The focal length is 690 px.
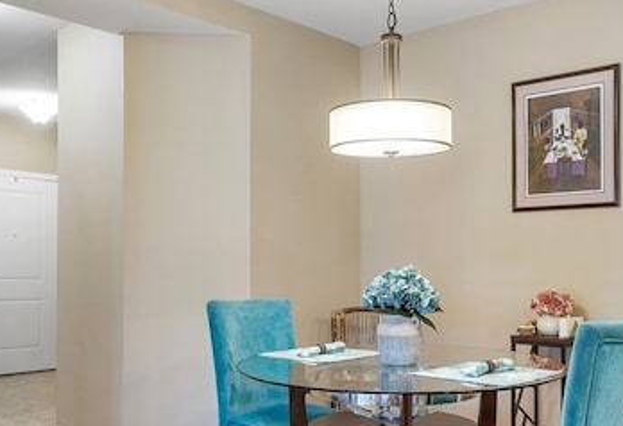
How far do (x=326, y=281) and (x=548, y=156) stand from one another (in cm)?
159

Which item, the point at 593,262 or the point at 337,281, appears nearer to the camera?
the point at 593,262

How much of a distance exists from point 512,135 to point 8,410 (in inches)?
166

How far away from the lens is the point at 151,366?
13.0ft

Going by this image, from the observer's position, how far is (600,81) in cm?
360

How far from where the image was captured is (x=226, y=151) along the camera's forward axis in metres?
4.09

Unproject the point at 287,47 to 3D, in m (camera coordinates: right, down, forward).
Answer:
(-0.14, -1.01, 4.34)

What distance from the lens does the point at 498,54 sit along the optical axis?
4056 millimetres

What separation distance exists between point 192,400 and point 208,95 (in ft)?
5.82

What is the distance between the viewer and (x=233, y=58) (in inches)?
162

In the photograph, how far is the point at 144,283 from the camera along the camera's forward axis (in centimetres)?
398

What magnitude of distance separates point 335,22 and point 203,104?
0.98 meters

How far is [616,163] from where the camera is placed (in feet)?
11.5

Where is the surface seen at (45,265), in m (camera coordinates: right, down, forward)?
(-2.82, 0.58, 7.52)

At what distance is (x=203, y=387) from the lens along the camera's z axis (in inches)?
157

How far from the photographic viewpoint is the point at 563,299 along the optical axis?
3.46 m

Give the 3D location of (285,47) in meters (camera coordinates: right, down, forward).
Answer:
(-0.15, -1.00, 4.33)

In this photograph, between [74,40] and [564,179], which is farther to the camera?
[74,40]

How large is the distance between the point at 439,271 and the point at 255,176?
4.20ft

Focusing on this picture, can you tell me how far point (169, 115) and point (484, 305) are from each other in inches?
84.7

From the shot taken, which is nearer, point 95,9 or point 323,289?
point 95,9
